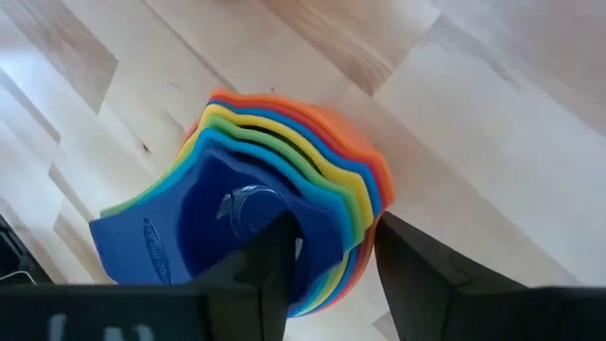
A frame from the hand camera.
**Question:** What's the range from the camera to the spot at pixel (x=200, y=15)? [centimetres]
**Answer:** 16.8 cm

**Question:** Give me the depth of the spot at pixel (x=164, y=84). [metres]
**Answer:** 0.189 m

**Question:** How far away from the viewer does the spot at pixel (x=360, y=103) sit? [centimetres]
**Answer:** 14.3 cm

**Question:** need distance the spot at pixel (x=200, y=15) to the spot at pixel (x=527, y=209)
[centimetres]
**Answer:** 18.7 cm

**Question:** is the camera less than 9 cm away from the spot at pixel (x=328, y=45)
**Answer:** no

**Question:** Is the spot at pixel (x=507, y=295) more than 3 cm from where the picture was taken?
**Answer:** yes

